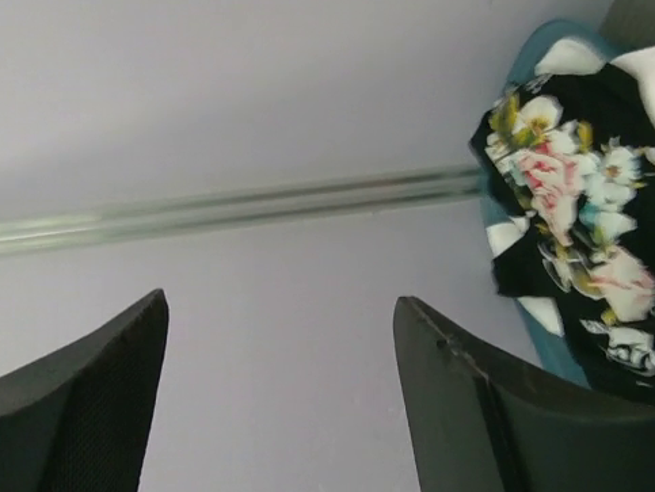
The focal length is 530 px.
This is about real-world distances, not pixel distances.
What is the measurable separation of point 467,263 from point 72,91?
402mm

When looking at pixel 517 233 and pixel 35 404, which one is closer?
pixel 35 404

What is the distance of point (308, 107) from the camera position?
486mm

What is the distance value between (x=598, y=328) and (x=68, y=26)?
43.5 centimetres

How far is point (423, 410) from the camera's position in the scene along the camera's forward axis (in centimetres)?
12.0

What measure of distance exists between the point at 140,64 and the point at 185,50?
3.8 cm

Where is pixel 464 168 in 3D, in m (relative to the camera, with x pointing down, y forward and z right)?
(-0.085, 0.593, 0.150)

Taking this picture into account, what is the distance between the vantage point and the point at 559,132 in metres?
0.35

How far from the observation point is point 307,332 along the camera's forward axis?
50.1 centimetres

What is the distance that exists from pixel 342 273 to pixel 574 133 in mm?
262

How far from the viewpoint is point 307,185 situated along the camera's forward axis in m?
0.57

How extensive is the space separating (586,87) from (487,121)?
98mm

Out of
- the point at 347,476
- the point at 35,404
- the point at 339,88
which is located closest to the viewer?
the point at 35,404

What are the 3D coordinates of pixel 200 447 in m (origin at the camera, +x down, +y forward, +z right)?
(0.168, 0.440, -0.106)

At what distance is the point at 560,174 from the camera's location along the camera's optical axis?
353 mm

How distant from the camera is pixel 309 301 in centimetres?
52.0

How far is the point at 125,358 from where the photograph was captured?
10.6 centimetres

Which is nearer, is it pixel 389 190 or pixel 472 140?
pixel 472 140

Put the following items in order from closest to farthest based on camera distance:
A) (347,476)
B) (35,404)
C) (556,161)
(35,404), (556,161), (347,476)

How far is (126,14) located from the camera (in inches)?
14.81

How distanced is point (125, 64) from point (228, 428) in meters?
0.31

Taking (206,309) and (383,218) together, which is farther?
(383,218)

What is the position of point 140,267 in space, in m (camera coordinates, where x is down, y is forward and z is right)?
(0.022, 0.535, -0.191)
